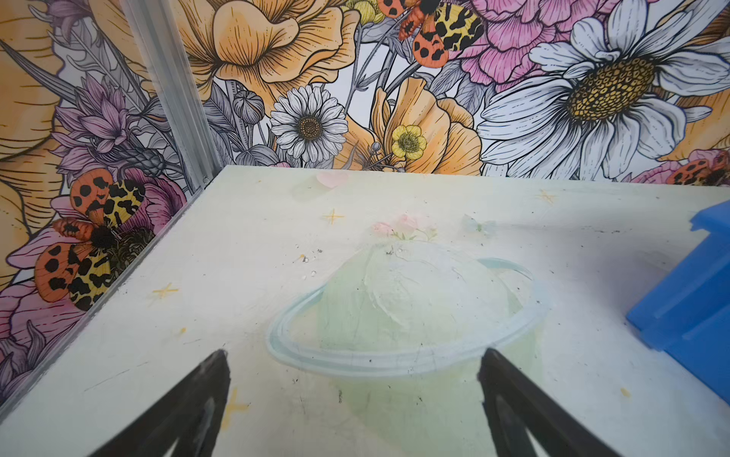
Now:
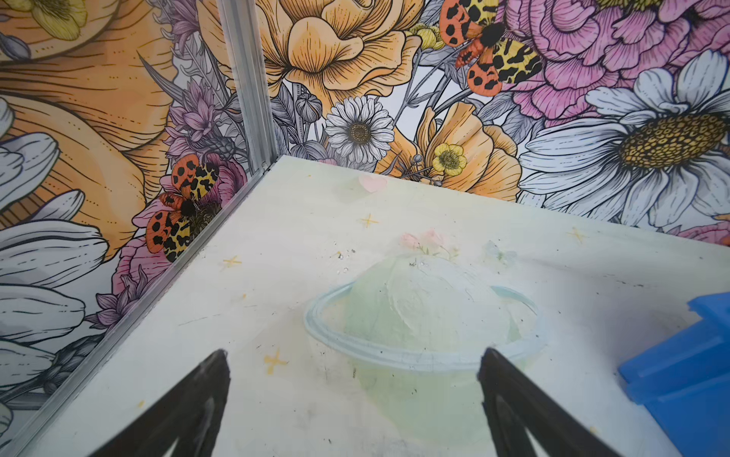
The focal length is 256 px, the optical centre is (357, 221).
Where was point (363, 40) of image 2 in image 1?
[297, 21]
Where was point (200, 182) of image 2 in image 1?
[117, 203]
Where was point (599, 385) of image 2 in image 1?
[614, 339]
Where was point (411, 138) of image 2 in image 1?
[365, 125]
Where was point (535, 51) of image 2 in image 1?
[475, 14]
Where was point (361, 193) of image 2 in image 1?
[320, 190]
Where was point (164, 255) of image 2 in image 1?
[70, 303]
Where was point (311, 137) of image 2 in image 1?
[257, 141]
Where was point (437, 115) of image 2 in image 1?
[389, 96]
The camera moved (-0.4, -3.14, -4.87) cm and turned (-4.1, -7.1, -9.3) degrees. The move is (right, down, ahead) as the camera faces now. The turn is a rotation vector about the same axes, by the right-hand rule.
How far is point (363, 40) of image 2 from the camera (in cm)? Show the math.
Match in image 1: (297, 21)
Lens distortion: small, but non-square pixels can throw off triangulation
Estimated depth ≈ 38.1 cm
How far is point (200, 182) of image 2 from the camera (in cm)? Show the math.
Match in image 1: (117, 203)
Lens distortion: small
With the camera's turn undone = (117, 203) rotated by (4.1, 7.1, 9.3) degrees = (175, 154)
Disparity in y = 154 − 182 = -28 px
Pixels from centre = 154 − 221 = -67 px
Depth = (focal length × move down − pixels from centre × move ahead) ÷ disparity = (256 × (-3.14) − (-67) × (-4.87)) ÷ (-28) = (-803.84 − 326.29) ÷ (-28) = -1130.13 ÷ (-28) = 40.4 cm
